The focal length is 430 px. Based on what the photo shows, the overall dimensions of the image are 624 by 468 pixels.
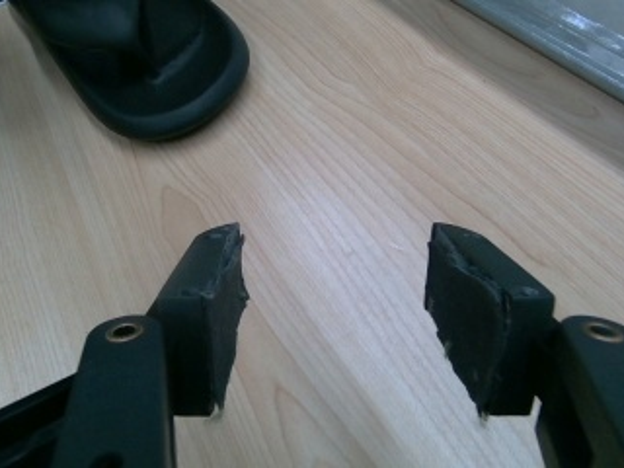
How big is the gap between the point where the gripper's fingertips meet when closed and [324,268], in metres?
0.09

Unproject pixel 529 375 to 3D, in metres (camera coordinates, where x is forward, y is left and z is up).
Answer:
(0.076, -0.039, -0.025)

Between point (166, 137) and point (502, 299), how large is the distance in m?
0.22

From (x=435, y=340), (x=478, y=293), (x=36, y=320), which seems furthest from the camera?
(x=36, y=320)

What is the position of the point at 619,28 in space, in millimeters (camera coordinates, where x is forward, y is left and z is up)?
(267, -191, 128)

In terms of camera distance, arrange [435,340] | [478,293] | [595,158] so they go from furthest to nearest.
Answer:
1. [595,158]
2. [435,340]
3. [478,293]

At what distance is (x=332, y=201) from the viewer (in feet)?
0.72

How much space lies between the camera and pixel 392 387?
0.17m

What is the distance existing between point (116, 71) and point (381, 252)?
0.20m

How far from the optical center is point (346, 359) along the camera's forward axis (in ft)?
0.58

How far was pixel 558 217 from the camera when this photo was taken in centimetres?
20.4

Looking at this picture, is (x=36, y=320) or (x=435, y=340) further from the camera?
(x=36, y=320)

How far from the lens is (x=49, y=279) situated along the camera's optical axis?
210mm

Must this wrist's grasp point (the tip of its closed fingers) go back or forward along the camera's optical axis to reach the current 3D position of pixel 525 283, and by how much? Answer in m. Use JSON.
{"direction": "back", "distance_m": 0.037}

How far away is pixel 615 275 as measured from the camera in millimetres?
187

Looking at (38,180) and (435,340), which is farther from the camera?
(38,180)

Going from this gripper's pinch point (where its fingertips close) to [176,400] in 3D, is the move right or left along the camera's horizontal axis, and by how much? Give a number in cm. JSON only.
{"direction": "left", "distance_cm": 3.0}

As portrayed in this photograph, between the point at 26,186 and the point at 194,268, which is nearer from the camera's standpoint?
the point at 194,268

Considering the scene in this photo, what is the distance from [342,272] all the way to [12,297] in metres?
0.16

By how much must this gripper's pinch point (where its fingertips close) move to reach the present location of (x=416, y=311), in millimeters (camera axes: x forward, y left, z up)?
(73, -39, -27)

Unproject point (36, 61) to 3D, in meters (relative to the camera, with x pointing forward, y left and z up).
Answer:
(0.311, 0.207, 0.130)

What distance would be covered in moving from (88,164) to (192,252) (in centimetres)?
20.0

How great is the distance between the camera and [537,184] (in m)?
0.22

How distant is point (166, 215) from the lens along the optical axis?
225mm

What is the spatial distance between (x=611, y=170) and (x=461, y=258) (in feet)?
0.59

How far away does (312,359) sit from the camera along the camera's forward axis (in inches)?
7.02

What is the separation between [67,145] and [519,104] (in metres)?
0.27
